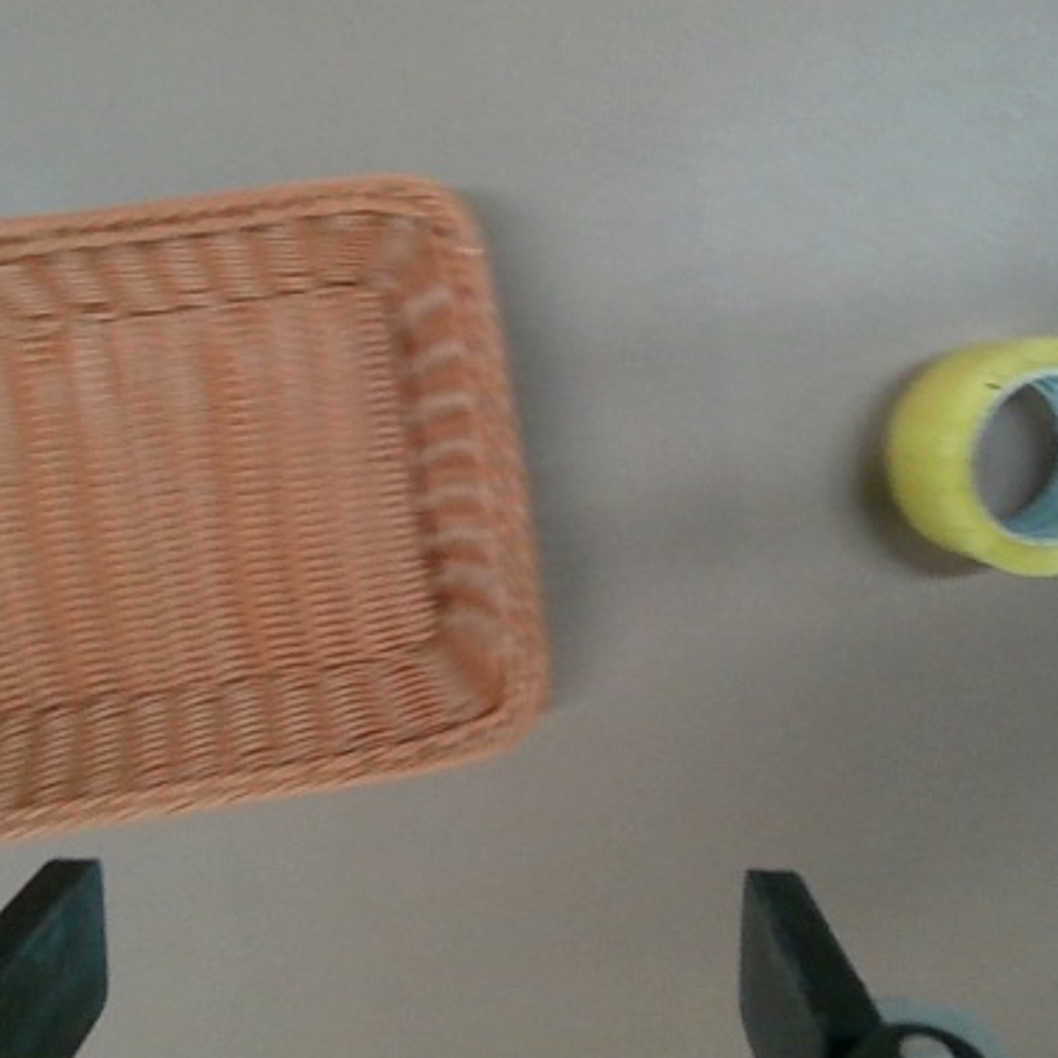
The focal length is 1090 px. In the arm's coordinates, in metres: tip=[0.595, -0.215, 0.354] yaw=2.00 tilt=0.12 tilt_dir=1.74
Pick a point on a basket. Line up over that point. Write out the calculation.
Basket: pixel (485, 508)
Where the gripper would land: (385, 566)
Error right in the image ~ 0.041 m
Error up in the image ~ 0.033 m
Image right, in the arm's axes = (cos(yaw), sin(yaw)) = (cos(2.00), sin(2.00)) = (-0.416, 0.909)
Image up, in the arm's axes = (-sin(yaw), cos(yaw)) = (-0.909, -0.416)
Move = error right * image right + error up * image up = 0.041 * (-0.416, 0.909) + 0.033 * (-0.909, -0.416) = (-0.047, 0.024) m
New position = tip + move = (0.595, -0.215) + (-0.047, 0.024) = (0.548, -0.191) m
Length of the move = sqrt((-0.047)**2 + 0.024**2) = 0.053 m
Lined up before moving (within 0.02 m)? 0.053 >= 0.02, so no
